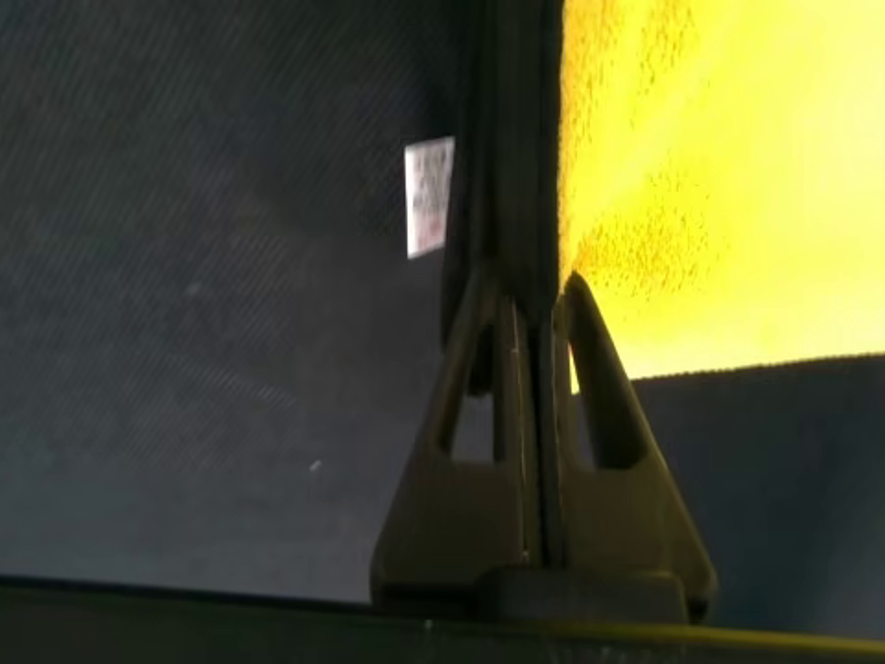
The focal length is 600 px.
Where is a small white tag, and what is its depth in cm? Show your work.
Location: (428, 196)
Opposite edges: (429, 141), (429, 251)
Apparent size = 251 - 141 = 110 px
Physical size ≈ 2.8 cm
Depth = focal length × physical size / apparent size = 600 × 2.8 / 110 = 15.3 cm
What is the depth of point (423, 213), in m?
0.150
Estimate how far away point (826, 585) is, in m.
0.244
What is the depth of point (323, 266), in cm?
15.5
